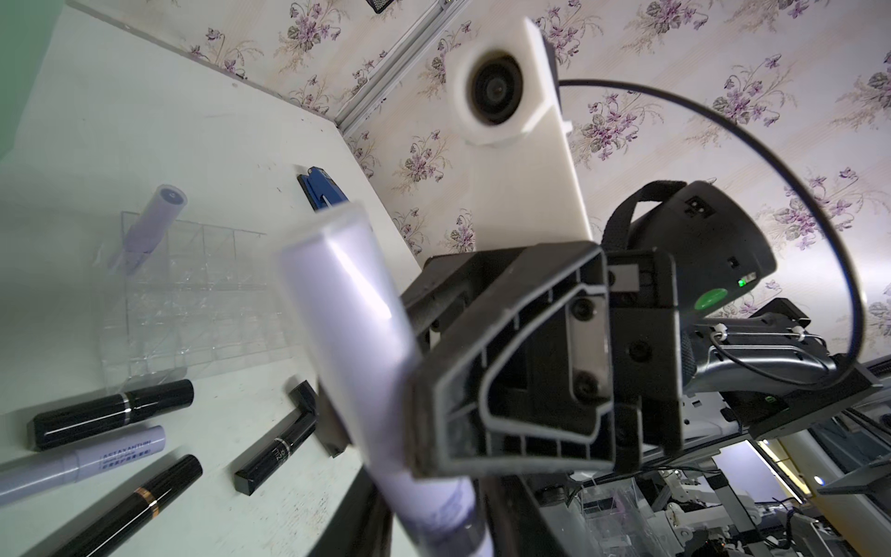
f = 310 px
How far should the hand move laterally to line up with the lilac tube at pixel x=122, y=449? 0.200m to the left.
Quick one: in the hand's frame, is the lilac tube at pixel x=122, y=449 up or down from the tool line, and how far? 0.093m down.
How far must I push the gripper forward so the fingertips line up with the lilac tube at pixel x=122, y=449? Around 0.066m.
